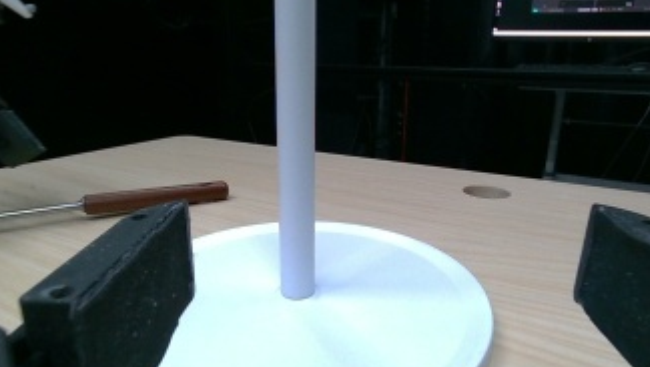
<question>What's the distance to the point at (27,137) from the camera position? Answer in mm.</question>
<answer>The depth is 350 millimetres.</answer>
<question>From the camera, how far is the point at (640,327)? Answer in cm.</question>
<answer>7.5 centimetres, roughly.</answer>
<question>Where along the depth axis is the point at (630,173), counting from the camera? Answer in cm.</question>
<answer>Depth: 161.0 centimetres.</answer>
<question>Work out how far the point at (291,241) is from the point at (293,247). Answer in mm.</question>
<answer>That's roughly 3 millimetres.</answer>
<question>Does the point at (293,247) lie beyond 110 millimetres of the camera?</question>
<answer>yes</answer>
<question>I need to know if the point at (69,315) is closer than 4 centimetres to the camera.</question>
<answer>no</answer>
